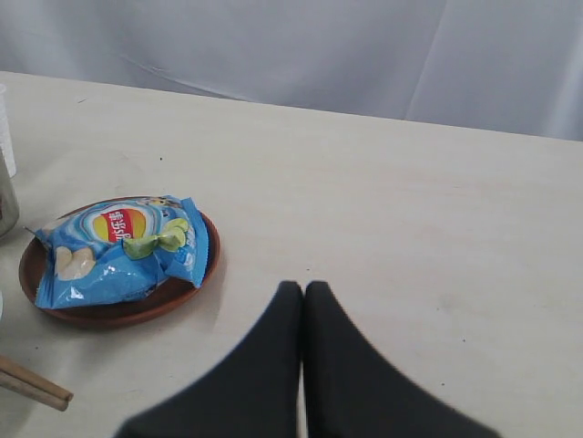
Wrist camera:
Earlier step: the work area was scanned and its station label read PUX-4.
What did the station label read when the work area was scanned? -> The station label read PUX-4.
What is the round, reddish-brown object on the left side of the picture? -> A plate or shallow dish.
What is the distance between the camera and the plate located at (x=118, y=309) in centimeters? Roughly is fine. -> 33 centimeters
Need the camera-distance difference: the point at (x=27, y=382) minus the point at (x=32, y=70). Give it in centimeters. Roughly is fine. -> -61 centimeters
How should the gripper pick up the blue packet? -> Grip it gently by a raised fold, so the wrapper doesn't tear and the contents aren't crushed.
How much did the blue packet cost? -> Can't tell from the photo.
